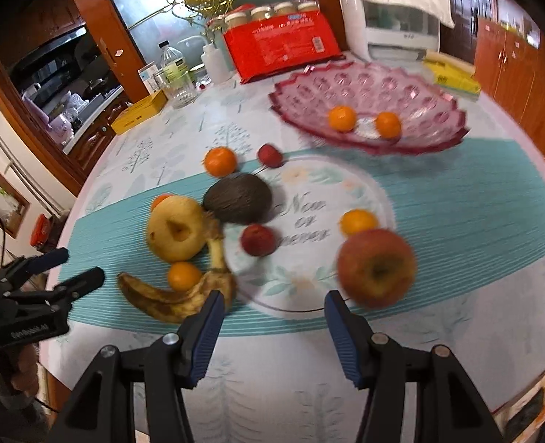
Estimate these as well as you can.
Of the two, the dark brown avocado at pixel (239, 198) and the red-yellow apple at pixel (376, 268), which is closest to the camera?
the red-yellow apple
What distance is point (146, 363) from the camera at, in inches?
2.2 inches
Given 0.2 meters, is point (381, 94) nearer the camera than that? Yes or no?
no
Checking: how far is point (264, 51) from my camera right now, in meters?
0.431 meters
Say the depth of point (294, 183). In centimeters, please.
26.9 centimeters
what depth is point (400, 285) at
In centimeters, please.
13.6 centimeters
